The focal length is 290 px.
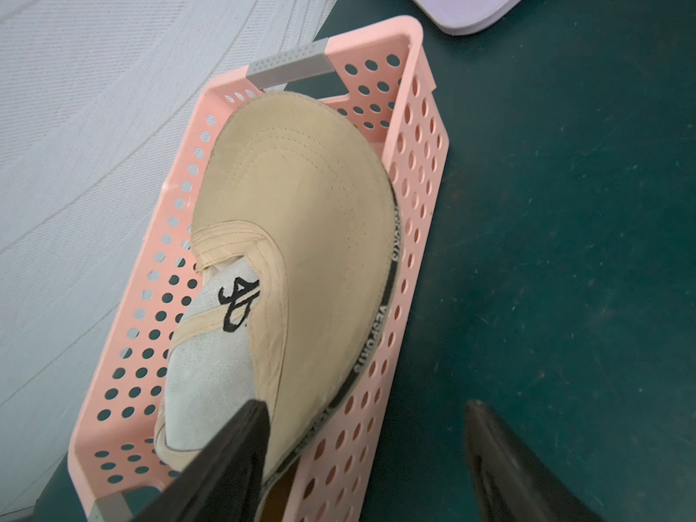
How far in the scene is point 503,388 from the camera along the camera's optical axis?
0.149 metres

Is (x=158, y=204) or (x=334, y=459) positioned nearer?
(x=334, y=459)

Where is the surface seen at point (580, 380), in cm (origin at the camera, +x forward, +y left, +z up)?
(13.2, -10.9, -5.2)

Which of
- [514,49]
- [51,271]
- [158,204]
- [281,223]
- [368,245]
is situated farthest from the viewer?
[51,271]

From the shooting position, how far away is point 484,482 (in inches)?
3.28

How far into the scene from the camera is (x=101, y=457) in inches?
8.76

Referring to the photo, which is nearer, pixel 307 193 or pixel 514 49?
pixel 307 193

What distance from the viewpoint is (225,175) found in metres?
0.192

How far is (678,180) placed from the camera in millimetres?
126

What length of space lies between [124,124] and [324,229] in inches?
11.20

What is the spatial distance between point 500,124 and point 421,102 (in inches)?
2.62

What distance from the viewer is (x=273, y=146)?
16.0 centimetres

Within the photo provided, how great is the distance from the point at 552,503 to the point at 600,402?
0.334 feet

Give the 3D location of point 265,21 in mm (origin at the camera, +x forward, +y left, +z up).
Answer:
(320, 90, 245)

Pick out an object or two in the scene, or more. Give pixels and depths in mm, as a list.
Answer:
- baseball cap (304, 216): 146 mm
- pink basket (422, 149): 158 mm

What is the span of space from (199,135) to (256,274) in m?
0.155

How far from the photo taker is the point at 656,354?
0.391 ft

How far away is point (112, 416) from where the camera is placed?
23.9 centimetres
